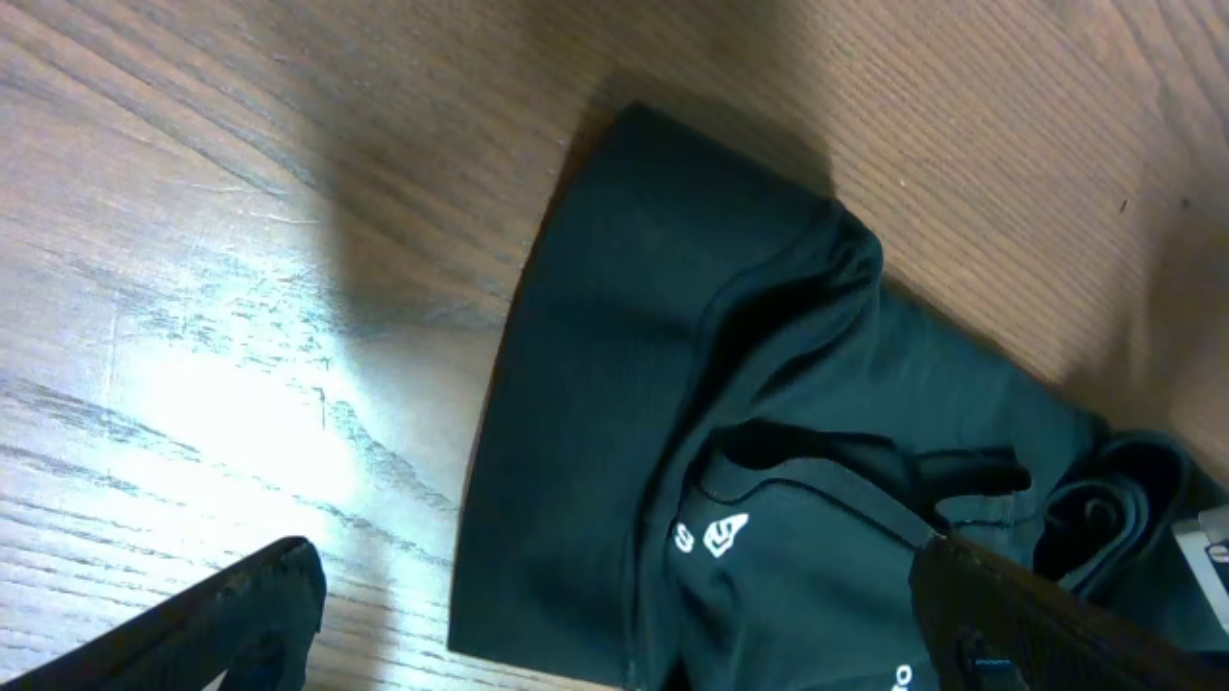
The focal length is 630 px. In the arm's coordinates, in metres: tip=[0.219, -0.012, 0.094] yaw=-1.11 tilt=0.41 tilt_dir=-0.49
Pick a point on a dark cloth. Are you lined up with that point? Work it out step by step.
Dark cloth: at (726, 384)
Going straight down, the gripper lands at: (503, 384)
Error right in the picture: about 0.073 m
Error up in the picture: about -0.005 m
Picture right, in the arm's axes = (cos(yaw), sin(yaw)) = (cos(-1.11), sin(-1.11)) = (0.445, -0.896)
Picture up, in the arm's axes = (-sin(yaw), cos(yaw)) = (0.896, 0.445)
Move = error right * picture right + error up * picture up = 0.073 * (0.445, -0.896) + (-0.005) * (0.896, 0.445) = (0.028, -0.068) m
New position = tip + move = (0.219, -0.012) + (0.028, -0.068) = (0.247, -0.080) m
Length of the move = sqrt(0.028^2 + (-0.068)^2) = 0.074 m
Lined up (within 0.02 m)? 0.074 >= 0.02, so no
